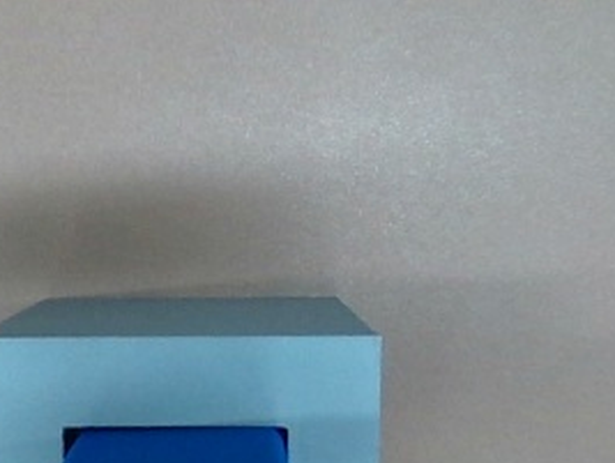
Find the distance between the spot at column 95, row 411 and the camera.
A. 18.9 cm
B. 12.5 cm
A
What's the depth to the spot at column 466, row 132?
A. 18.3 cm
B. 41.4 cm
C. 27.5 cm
C
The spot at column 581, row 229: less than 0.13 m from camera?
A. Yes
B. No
B
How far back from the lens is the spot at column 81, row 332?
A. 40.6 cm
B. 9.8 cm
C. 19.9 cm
C
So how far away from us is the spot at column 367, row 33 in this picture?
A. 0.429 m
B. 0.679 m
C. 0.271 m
C
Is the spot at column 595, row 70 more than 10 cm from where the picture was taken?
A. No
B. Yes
B
